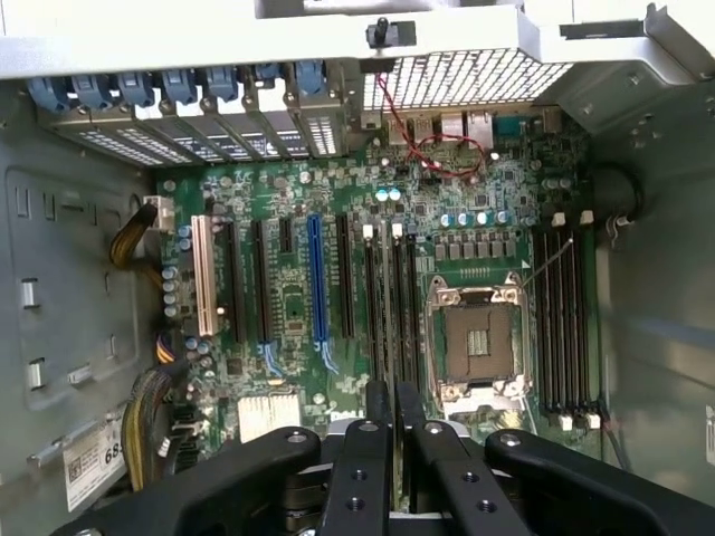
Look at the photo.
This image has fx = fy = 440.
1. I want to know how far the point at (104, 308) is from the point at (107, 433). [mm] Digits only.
76
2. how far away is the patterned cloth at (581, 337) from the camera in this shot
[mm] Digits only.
Not found
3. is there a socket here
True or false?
True
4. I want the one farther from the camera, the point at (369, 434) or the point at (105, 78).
point at (105, 78)
